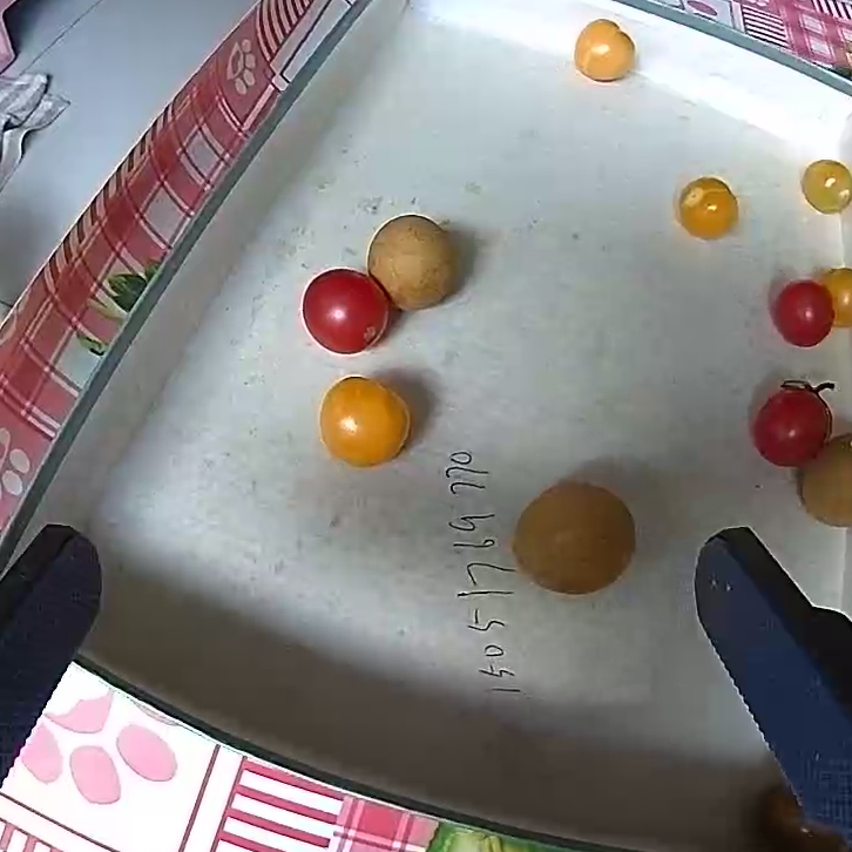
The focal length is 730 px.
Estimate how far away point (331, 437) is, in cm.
17.3
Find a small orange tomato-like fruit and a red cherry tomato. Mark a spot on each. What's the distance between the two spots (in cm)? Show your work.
Small orange tomato-like fruit: pixel (360, 419), depth ≈ 17.1 cm
Red cherry tomato: pixel (346, 308), depth ≈ 18.7 cm
Offset in the image plane ≈ 2.7 cm
Depth offset = 18.7 - 17.1 = 1.6 cm
Straight-line distance = sqrt(offset in the image plane^2 + depth offset^2) = sqrt(2.7^2 + 1.6^2) = 3.1 cm
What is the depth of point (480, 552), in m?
0.171
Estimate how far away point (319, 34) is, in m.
0.273
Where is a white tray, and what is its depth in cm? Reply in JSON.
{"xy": [282, 594], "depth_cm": 16.3}
